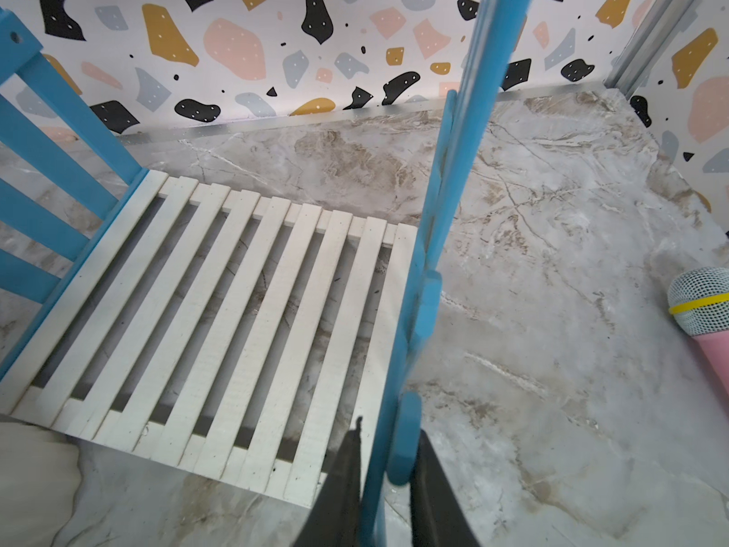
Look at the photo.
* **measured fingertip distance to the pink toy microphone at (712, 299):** 284 millimetres
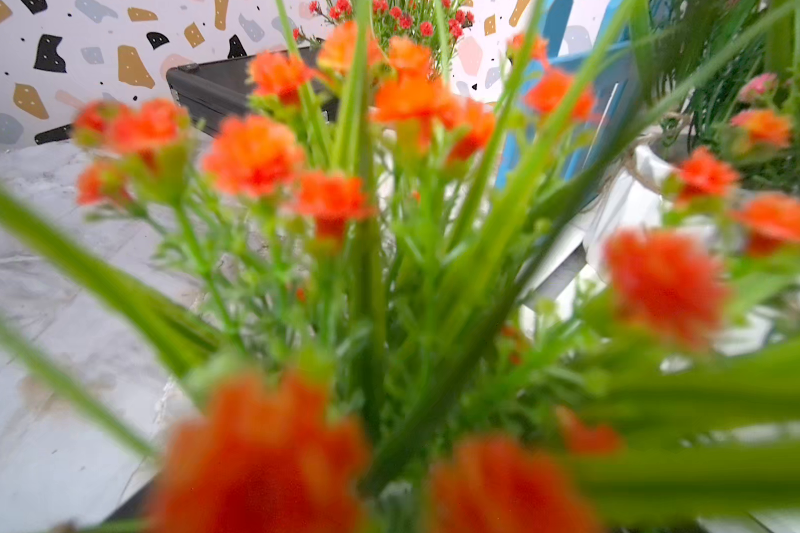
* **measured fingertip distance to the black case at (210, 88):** 417 millimetres
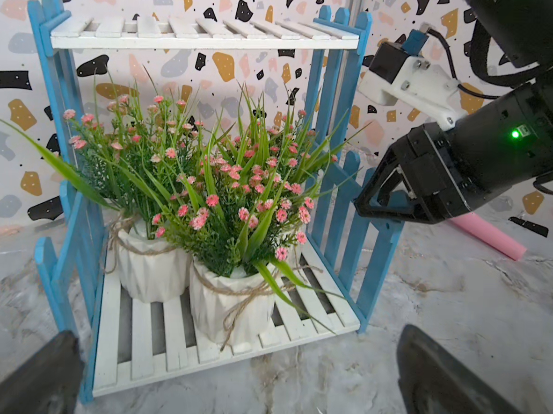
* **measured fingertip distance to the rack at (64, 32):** 245 millimetres
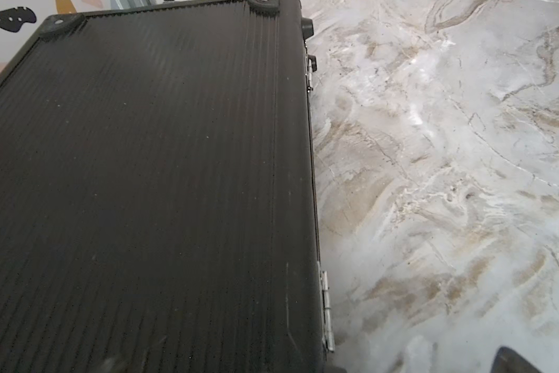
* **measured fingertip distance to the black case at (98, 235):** 103 millimetres
